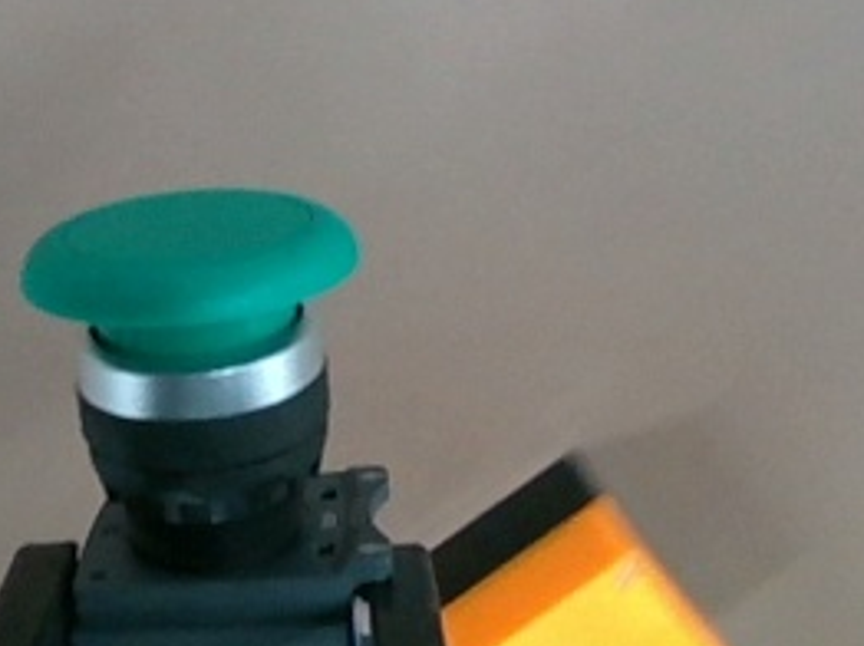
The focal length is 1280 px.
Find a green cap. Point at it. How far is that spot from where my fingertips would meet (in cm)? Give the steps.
Where the fingertips would meet: pixel (221, 611), depth: about 16.4 cm
Green cap: pixel (189, 281), depth: about 13.4 cm
Ahead = object depth - fingertip depth = 13.4 - 16.4 = -3.0 cm
Right of the fingertips: about -0.1 cm
Down from the fingertips: about -4.6 cm
Total distance = sqrt(ahead^2 + right^2 + down^2) = sqrt((-3.0)^2 + (-0.1)^2 + (-4.6)^2) = 5.5 cm
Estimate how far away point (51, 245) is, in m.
0.144
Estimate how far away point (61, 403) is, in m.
0.420
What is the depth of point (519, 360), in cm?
43.3
